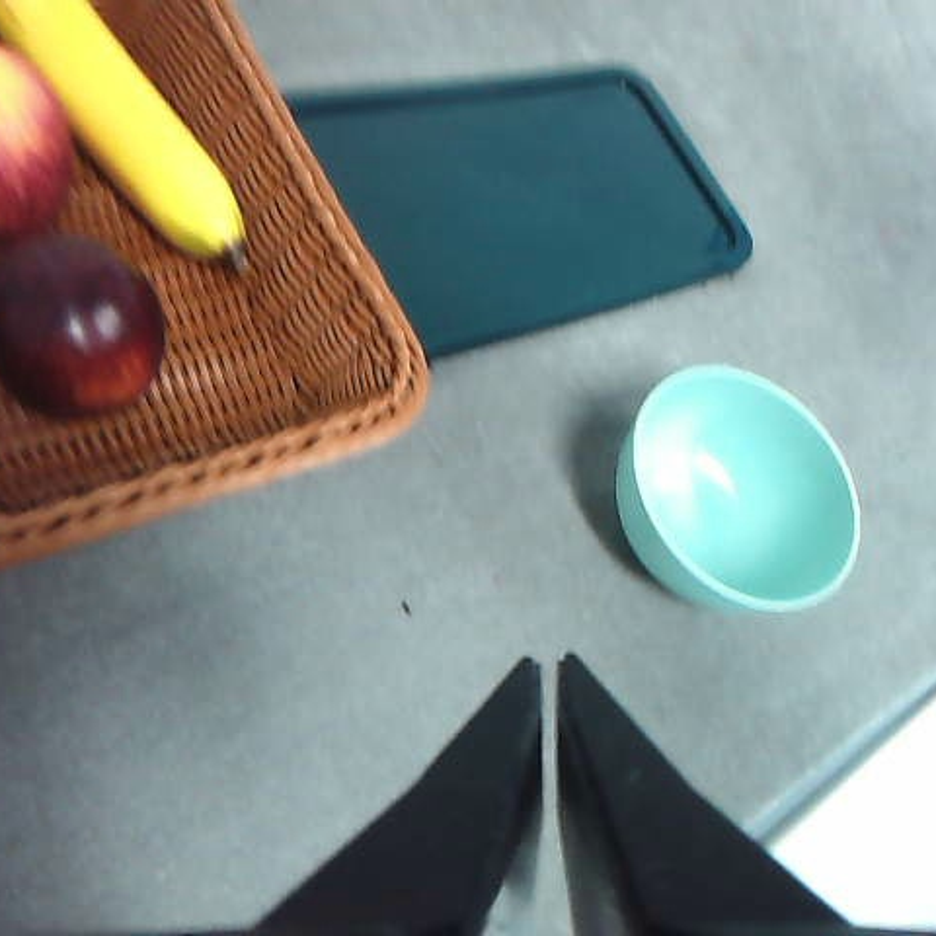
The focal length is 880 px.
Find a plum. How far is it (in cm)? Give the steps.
Location: (75, 324)
Edges: (50, 235), (94, 413)
Size in the image = sqrt((94 - 50)^2 + (413 - 235)^2) = 183 px
Actual size: about 6.4 cm
Distance = focal length * actual size / size in the image = 880 * 6.4 / 183 = 30.8 cm
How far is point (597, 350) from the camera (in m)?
0.478
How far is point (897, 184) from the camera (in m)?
0.666
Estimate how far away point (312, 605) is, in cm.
35.7
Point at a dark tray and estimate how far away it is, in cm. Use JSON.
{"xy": [519, 195], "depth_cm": 50.0}
